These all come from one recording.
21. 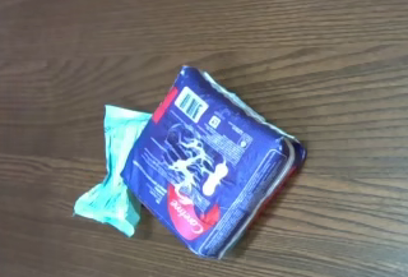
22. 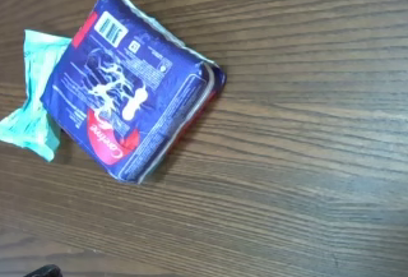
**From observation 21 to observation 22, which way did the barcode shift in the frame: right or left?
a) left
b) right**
a)

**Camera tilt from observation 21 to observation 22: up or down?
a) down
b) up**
a)

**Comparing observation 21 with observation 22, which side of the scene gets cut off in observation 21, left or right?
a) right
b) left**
a)

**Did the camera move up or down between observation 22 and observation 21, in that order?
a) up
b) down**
a)

